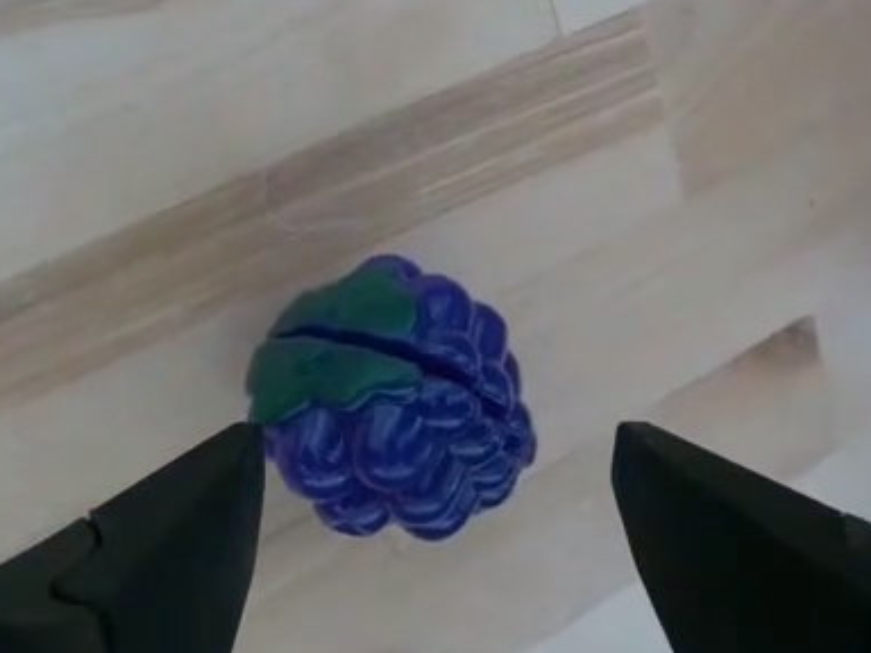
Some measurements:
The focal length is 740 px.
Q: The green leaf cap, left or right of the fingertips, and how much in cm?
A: 2.0 cm left to line up with the green leaf cap.
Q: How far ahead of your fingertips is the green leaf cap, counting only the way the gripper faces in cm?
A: 1.7 cm in the pointing direction.
